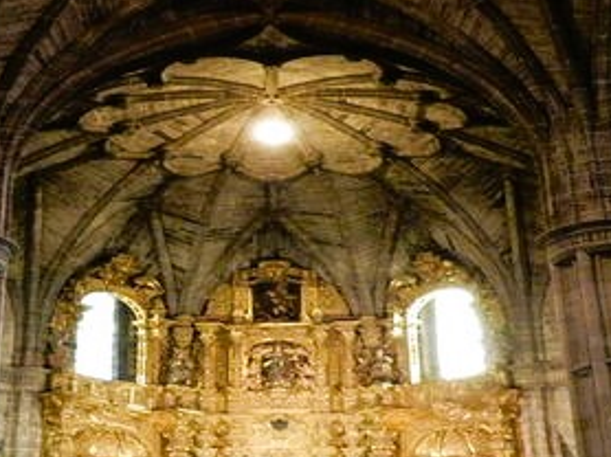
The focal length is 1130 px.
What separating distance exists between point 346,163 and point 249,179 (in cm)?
268

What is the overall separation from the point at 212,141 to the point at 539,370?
9.72m

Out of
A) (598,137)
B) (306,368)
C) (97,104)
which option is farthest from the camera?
(306,368)

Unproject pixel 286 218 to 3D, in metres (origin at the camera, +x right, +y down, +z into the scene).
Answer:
(-0.52, -0.26, 30.79)

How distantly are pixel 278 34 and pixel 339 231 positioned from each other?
8936 millimetres

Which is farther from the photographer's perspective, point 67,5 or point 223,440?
point 223,440

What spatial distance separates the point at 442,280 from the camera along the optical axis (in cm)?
2984

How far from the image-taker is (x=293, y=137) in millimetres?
27865

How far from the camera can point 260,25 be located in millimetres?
22264

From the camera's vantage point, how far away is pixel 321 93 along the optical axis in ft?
83.6

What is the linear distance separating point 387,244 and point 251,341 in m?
4.48

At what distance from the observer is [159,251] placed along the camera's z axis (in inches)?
1189

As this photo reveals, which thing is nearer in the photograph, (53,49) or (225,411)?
(53,49)

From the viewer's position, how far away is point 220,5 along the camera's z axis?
21853mm

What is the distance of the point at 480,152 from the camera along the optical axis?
26882 millimetres

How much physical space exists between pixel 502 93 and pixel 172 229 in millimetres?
12311

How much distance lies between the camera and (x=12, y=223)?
2775 cm

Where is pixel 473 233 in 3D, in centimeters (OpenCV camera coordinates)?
(422, 16, 2892)

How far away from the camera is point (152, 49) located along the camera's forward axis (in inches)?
853

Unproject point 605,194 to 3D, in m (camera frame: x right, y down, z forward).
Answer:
(4.84, -0.53, 18.80)

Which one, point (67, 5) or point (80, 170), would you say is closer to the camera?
point (67, 5)

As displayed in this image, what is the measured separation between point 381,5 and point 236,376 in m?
11.6

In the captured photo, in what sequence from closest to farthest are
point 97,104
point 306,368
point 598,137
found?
point 598,137 < point 97,104 < point 306,368
